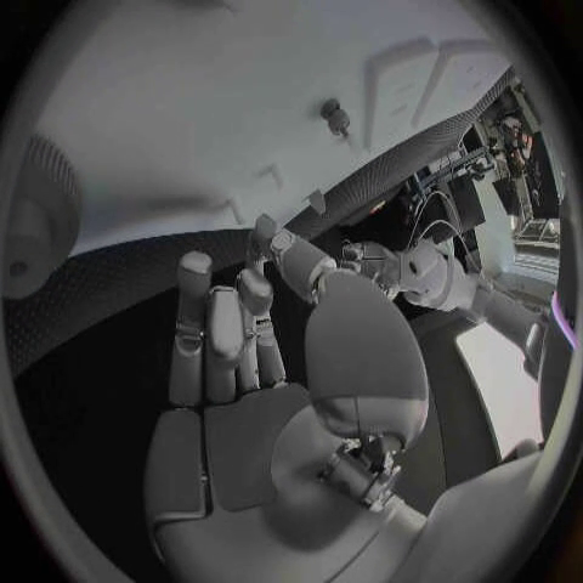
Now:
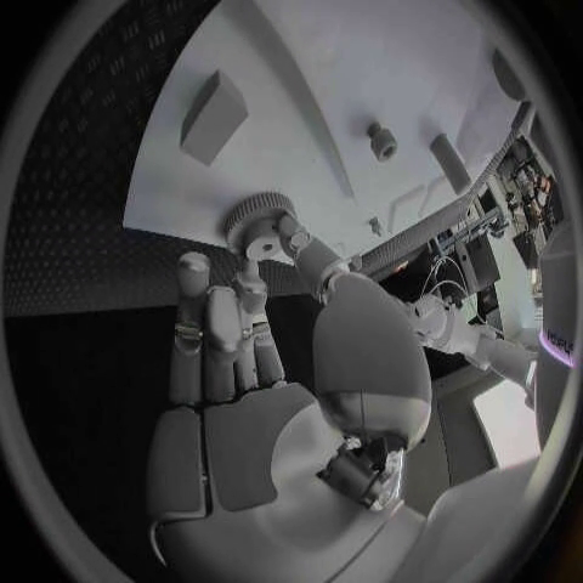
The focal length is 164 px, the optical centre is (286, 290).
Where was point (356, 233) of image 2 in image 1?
[298, 146]
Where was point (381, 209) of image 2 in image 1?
[344, 79]
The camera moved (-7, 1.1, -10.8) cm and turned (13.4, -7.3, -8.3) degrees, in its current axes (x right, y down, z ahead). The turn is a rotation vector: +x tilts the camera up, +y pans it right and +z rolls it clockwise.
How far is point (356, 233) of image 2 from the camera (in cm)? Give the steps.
Same point in image 1: (298, 146)
Lens distortion: too large to triangulate
Depth by eye ~ 22.4 cm
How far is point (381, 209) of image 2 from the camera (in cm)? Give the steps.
Same point in image 1: (344, 79)
Lens distortion: too large to triangulate
Depth by eye ~ 18.1 cm
